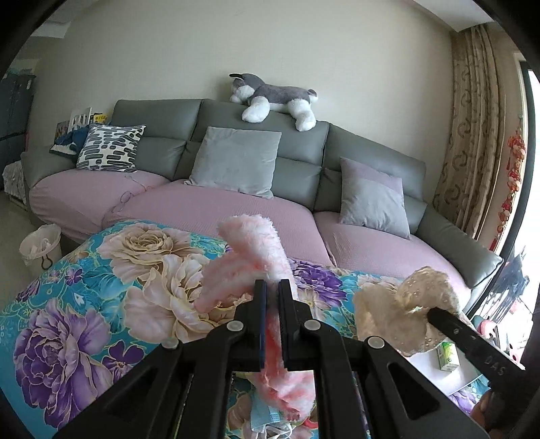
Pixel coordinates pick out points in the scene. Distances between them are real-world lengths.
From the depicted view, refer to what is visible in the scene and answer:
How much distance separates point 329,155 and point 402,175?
50.0 cm

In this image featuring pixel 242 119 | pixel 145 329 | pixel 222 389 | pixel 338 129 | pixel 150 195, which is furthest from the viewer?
pixel 338 129

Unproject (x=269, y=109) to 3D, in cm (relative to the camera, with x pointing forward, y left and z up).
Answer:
(105.1, 0.0, 71.1)

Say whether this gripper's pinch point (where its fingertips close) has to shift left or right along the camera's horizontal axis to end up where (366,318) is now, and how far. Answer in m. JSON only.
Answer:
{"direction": "right", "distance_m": 0.089}

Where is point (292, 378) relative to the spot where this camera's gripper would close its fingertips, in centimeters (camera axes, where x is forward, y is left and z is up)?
(-3.3, -1.3, -4.9)

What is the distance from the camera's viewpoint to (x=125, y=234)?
1.355ft

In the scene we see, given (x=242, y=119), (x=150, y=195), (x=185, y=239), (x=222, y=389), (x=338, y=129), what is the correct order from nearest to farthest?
(x=222, y=389)
(x=185, y=239)
(x=150, y=195)
(x=242, y=119)
(x=338, y=129)

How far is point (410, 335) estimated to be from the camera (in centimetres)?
14.1

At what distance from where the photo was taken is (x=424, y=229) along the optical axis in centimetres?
103.2

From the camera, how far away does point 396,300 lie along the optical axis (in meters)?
0.163

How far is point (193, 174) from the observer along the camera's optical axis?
0.889 meters

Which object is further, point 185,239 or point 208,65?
point 208,65

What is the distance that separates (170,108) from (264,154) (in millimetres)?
748

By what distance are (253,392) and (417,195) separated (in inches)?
56.43

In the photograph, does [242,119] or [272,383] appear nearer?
[272,383]

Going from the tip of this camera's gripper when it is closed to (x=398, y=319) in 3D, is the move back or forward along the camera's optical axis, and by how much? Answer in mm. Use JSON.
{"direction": "forward", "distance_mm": 22}

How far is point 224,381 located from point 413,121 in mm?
1824

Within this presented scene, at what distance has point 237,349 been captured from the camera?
0.230 ft

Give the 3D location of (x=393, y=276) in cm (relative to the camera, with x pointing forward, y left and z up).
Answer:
(55.9, -39.1, -13.8)

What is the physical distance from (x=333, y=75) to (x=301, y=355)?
62.04 inches

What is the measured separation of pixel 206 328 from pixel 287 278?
21.4 centimetres

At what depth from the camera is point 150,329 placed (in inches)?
9.49

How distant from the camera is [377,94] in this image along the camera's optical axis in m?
1.101

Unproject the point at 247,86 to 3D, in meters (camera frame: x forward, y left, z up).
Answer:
(1.036, 0.134, 0.895)

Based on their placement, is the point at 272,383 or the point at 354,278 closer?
the point at 272,383

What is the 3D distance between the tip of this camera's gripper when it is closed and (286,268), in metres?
0.016

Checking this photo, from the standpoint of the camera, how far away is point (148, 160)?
3.306ft
